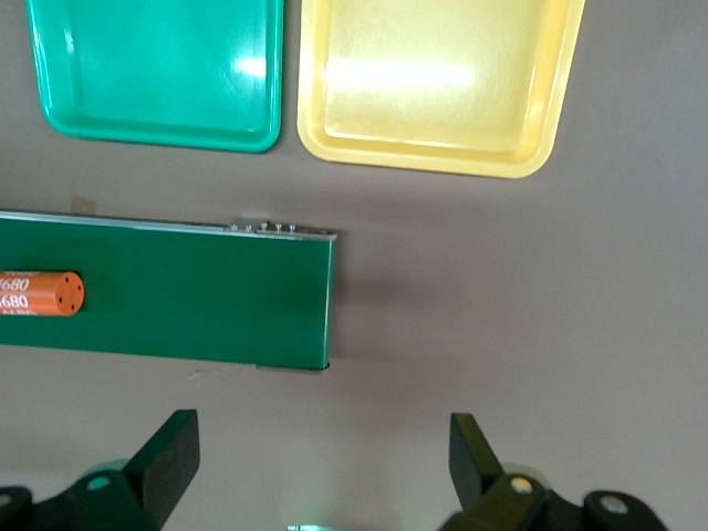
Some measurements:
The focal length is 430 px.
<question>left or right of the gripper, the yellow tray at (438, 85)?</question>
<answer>right</answer>
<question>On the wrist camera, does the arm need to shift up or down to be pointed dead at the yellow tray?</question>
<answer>up</answer>
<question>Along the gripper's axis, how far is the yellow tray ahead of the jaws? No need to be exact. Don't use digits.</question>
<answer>three hundred eleven millimetres</answer>
